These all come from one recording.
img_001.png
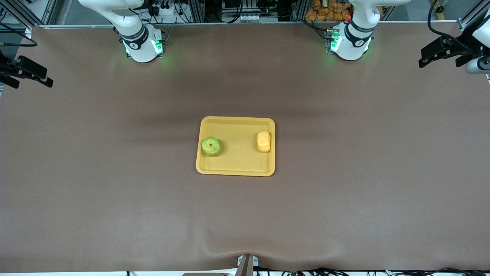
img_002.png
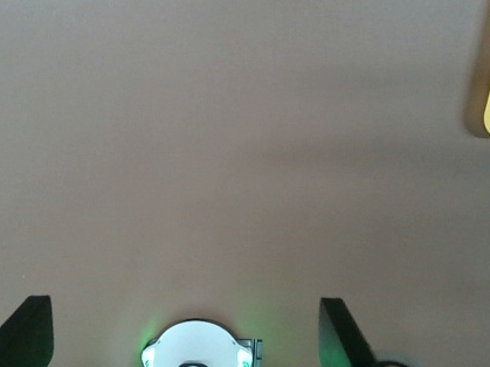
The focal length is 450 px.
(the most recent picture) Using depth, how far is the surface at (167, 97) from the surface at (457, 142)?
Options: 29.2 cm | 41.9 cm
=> 41.9 cm
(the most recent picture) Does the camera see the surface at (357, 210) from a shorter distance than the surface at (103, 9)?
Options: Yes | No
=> No
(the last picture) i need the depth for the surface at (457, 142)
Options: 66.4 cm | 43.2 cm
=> 66.4 cm
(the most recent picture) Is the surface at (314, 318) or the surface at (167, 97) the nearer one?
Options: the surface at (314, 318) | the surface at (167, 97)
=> the surface at (167, 97)
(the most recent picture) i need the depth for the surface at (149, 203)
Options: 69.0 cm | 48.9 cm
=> 69.0 cm
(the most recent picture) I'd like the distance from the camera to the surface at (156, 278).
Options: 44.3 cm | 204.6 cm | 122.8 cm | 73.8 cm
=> 73.8 cm
